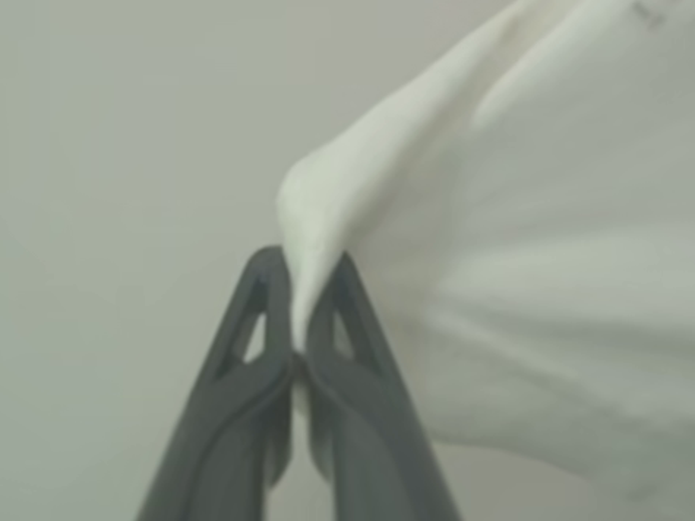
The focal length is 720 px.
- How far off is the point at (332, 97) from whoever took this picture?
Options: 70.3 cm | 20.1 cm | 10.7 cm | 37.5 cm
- 37.5 cm
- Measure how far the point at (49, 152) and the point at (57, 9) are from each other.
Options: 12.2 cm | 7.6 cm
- 7.6 cm
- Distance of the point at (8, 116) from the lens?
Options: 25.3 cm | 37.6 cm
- 37.6 cm
